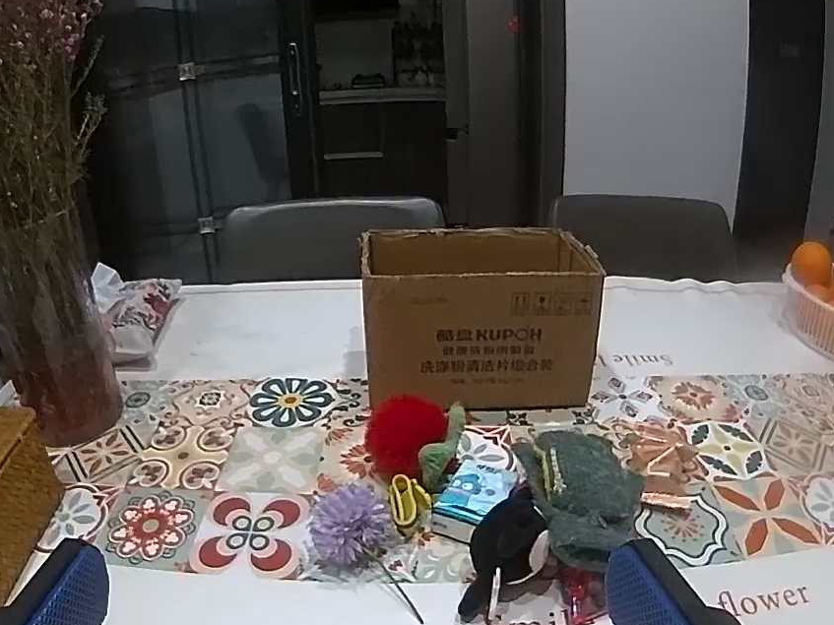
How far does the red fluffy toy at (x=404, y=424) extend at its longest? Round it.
3in
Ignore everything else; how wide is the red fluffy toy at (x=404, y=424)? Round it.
2in
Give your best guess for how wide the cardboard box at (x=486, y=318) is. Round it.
9in
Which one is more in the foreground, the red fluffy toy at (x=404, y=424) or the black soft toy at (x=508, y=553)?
The black soft toy
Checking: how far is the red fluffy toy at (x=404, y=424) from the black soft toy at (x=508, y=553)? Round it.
6in
